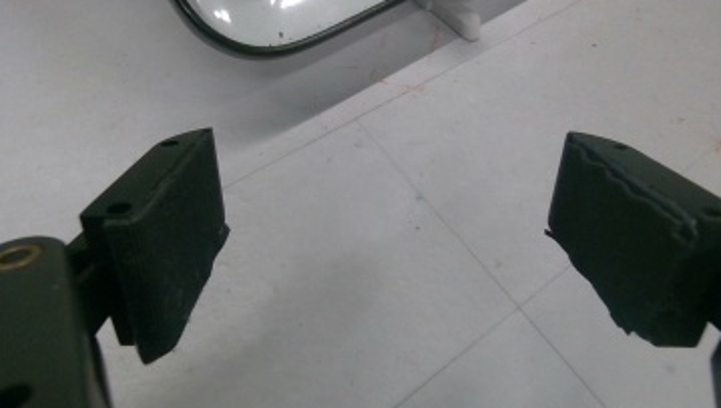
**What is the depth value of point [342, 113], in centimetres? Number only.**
17.6

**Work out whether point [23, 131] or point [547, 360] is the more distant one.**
point [23, 131]

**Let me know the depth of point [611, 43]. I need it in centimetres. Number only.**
20.2

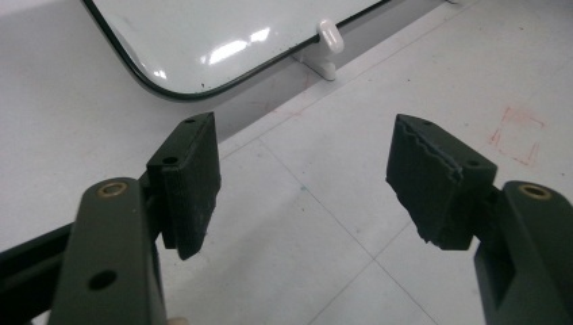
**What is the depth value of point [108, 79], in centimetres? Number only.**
19.6

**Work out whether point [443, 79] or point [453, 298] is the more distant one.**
point [443, 79]

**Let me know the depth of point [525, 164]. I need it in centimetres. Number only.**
17.7

